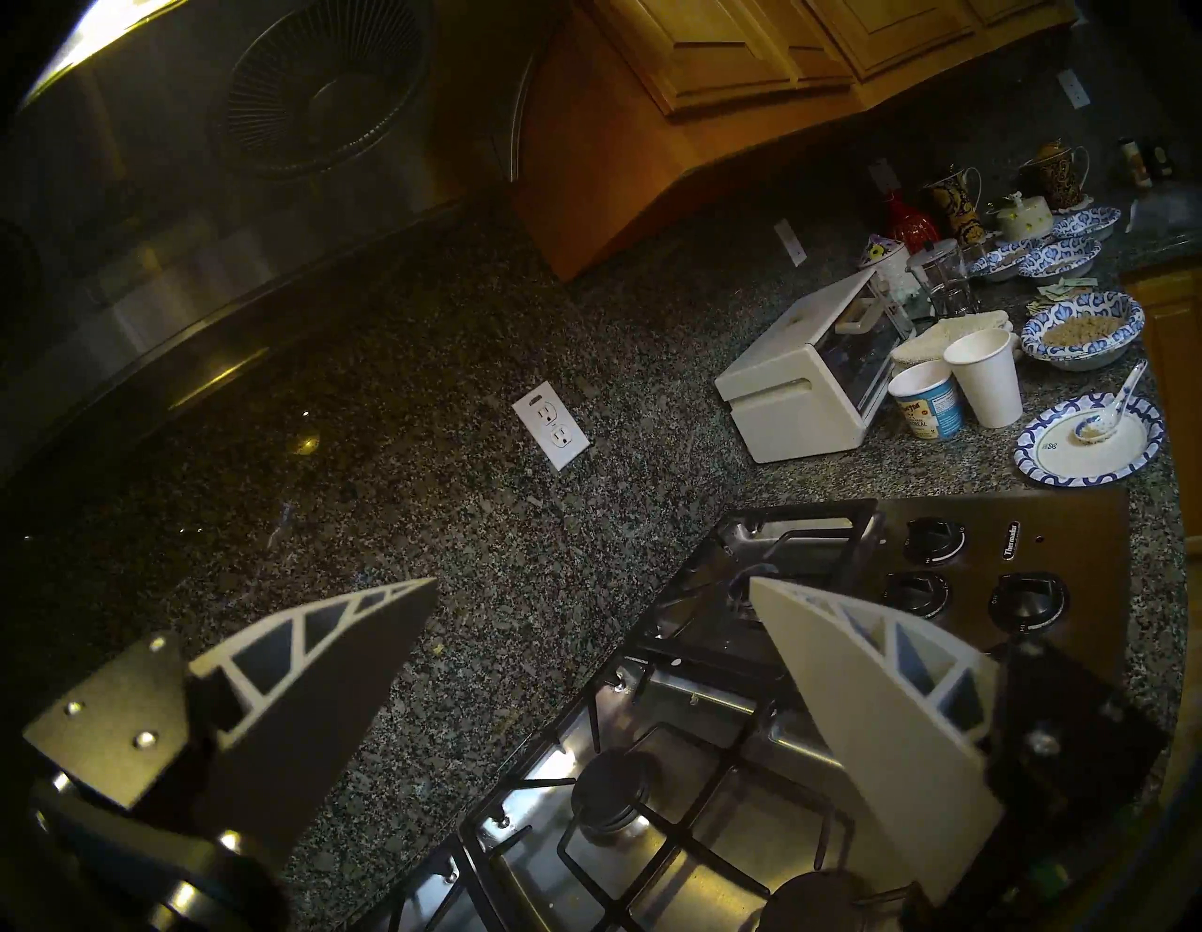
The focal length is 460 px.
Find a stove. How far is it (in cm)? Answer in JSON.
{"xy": [686, 797], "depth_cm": 36.1}
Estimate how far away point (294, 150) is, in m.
0.346
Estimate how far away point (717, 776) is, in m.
0.356
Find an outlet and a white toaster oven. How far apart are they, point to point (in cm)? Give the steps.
Outlet: at (540, 409), depth ≈ 64.2 cm
White toaster oven: at (807, 386), depth ≈ 68.4 cm
Difference in the image plane ≈ 40.6 cm
Depth difference = 68.4 - 64.2 = 4.2 cm
Straight-line distance = sqrt(difference in the image plane^2 + depth difference^2) = sqrt(40.6^2 + 4.2^2) = 40.8 cm
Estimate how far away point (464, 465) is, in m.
0.576
